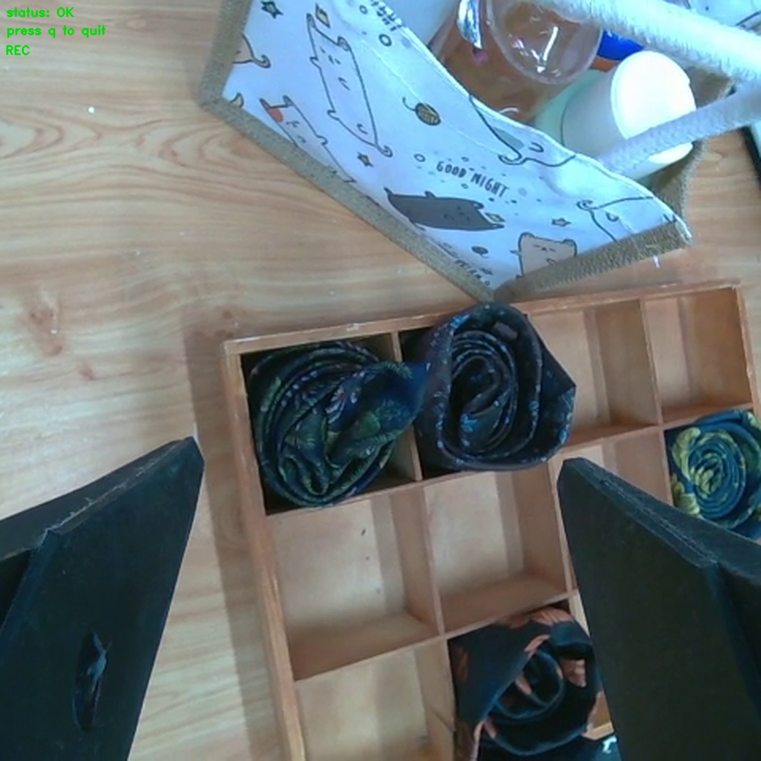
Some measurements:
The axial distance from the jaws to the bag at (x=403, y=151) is 18 centimetres.
